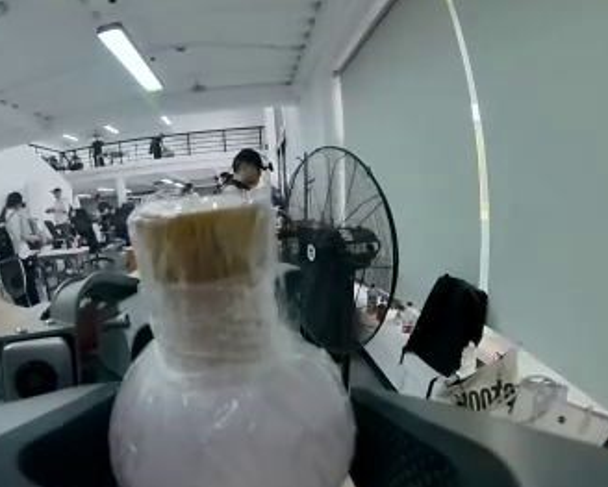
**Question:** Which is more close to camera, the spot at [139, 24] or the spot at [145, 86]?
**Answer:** The spot at [139, 24], I think.

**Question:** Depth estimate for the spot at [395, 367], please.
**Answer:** About 1.74 metres from the camera.

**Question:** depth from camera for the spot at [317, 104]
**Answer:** About 3.00 metres from the camera.

